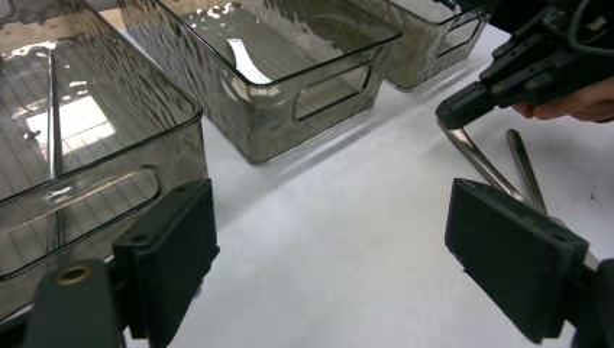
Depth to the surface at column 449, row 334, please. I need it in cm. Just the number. 19
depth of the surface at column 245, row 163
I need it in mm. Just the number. 250
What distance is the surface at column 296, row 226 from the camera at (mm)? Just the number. 220
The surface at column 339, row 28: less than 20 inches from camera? yes
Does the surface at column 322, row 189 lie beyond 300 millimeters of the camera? no
